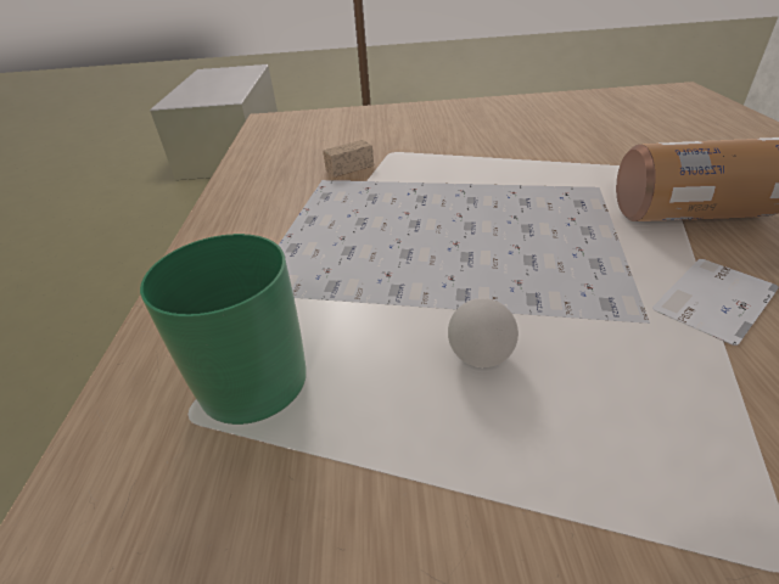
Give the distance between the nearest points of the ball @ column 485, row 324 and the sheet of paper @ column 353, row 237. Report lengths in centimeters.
About 2.9 cm

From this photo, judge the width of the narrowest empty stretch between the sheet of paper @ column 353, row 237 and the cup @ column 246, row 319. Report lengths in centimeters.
About 5.0 cm

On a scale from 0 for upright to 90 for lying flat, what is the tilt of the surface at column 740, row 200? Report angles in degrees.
About 5 deg

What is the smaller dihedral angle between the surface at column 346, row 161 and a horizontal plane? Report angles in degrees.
About 90 deg

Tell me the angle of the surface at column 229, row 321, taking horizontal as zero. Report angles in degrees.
About 90 deg

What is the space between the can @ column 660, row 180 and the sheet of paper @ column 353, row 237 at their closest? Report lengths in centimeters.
About 0.9 cm

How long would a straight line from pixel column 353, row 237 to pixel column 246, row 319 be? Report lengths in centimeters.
About 21.4 cm

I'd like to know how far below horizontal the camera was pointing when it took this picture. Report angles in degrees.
About 38 deg

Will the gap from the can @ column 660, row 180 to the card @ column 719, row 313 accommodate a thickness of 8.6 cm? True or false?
False

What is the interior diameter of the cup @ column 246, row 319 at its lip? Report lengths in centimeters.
About 7.1 cm

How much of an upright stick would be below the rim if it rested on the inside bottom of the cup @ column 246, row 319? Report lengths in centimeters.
About 8.2 cm

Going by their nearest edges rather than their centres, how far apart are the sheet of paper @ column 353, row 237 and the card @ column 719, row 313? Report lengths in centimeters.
About 0.5 cm

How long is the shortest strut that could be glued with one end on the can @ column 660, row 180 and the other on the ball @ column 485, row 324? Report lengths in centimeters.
About 18.7 cm

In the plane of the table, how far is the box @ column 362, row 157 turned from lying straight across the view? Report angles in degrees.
About 30 deg

